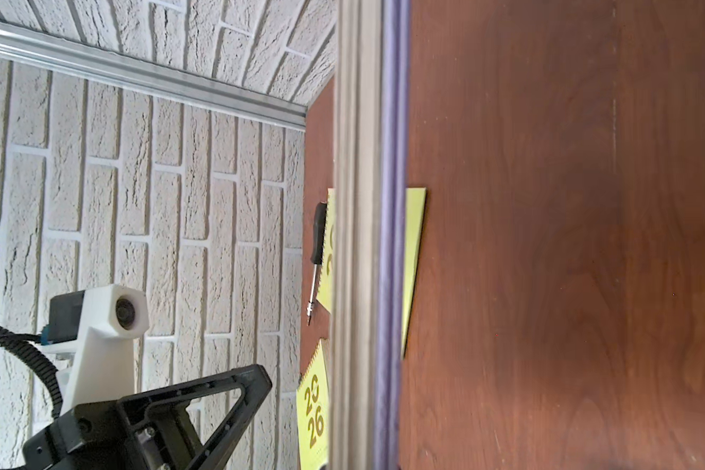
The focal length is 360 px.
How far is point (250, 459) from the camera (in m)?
0.67
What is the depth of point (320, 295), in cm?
51.4
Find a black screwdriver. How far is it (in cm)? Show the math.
Pixel: (321, 207)
Edge pixels: (310, 324), (321, 202)
Apparent size = sqrt((321 - 310)**2 + (324 - 202)**2) = 122 px
Actual size ~ 18.0 cm
Distance from the camera = focal length * actual size / apparent size = 360 * 18.0 / 122 = 53.1 cm
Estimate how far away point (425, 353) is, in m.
0.30
